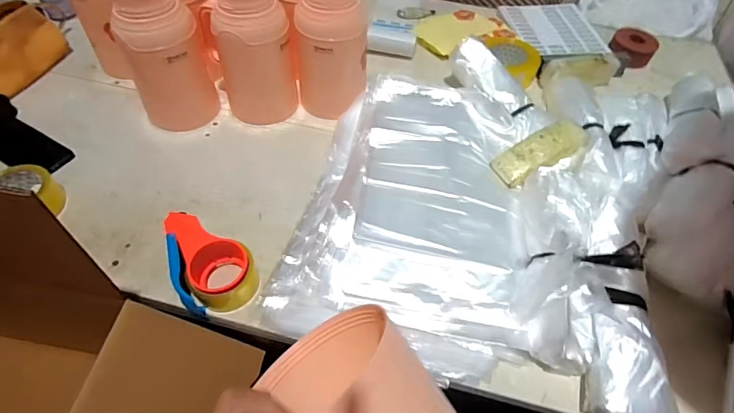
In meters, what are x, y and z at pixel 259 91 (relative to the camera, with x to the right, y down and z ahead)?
(-0.212, -0.227, 0.825)

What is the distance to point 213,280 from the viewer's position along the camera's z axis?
619mm

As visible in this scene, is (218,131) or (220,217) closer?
(220,217)

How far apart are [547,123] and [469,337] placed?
1.467 ft

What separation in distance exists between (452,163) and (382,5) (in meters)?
0.624

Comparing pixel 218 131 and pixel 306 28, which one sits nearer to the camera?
pixel 306 28

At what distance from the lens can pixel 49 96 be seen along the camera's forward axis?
84.4cm

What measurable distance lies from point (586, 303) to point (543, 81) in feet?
1.829

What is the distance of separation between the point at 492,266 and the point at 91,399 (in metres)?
0.518

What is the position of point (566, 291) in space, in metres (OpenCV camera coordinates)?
(0.254, 0.109, 0.533)

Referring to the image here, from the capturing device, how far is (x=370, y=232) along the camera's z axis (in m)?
0.608

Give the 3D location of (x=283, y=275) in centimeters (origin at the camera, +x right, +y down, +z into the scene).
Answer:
(-12.3, 10.1, 61.6)

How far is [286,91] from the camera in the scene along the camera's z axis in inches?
33.37

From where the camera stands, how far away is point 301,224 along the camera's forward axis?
0.678 m

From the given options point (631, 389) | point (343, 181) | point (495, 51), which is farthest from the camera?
point (495, 51)

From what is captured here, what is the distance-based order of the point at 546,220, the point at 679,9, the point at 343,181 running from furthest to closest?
1. the point at 679,9
2. the point at 343,181
3. the point at 546,220

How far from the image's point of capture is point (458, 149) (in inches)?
28.25

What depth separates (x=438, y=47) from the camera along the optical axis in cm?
99.7

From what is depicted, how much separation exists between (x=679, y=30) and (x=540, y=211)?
88.4 cm

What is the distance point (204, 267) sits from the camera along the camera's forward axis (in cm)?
59.7

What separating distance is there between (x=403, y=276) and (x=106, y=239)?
1.501 feet

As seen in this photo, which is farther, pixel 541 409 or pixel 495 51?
pixel 495 51

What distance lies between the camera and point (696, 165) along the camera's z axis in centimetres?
68.8
